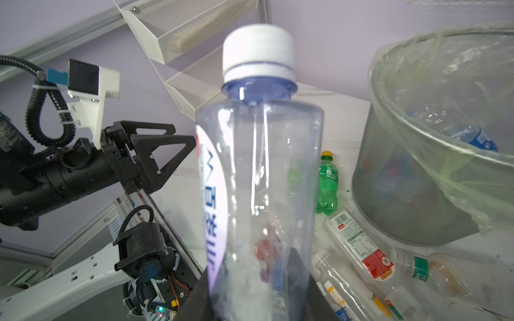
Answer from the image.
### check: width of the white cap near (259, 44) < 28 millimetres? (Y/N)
Y

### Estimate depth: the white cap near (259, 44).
Approximately 63 millimetres

